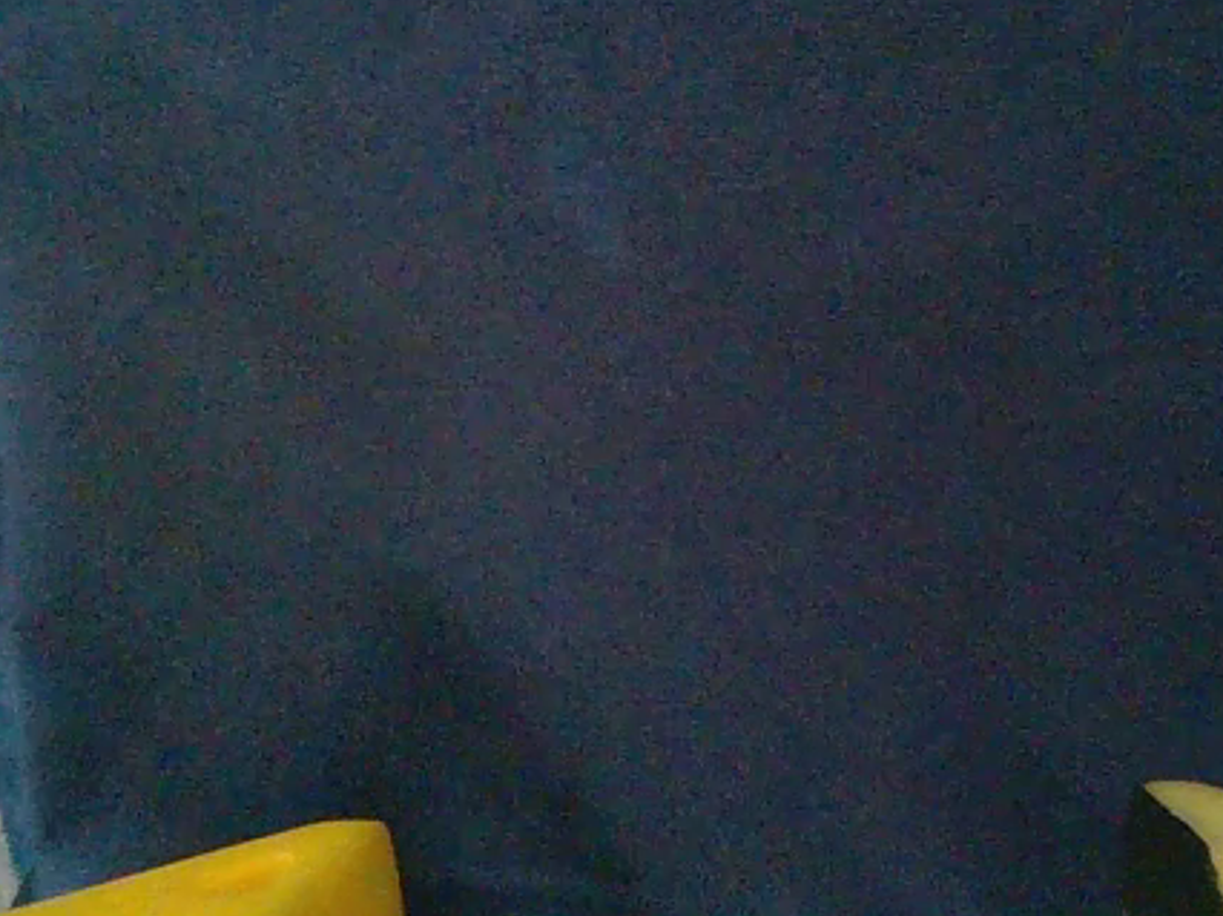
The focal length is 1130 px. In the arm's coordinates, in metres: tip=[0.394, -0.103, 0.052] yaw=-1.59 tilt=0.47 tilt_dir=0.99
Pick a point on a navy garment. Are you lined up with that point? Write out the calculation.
Navy garment: pixel (707, 423)
Where the gripper would land: (884, 678)
Gap right in the image ≈ -0.021 m
Gap up in the image ≈ 0.028 m
Image right, in the arm's axes = (cos(yaw), sin(yaw)) = (cos(-1.59), sin(-1.59)) = (-0.019, -1.000)
Image up, in the arm's axes = (-sin(yaw), cos(yaw)) = (1.000, -0.019)
Move = gap right × image right + gap up × image up = -0.021 × (-0.019, -1.000) + 0.028 × (1.000, -0.019) = (0.028, 0.020) m
Target = tip + move = (0.394, -0.103) + (0.028, 0.020) = (0.422, -0.083) m
Distance to move = √(0.028² + 0.020²) = 0.034 m
Lined up (within 0.02 m)? 0.034 ≥ 0.02, so no
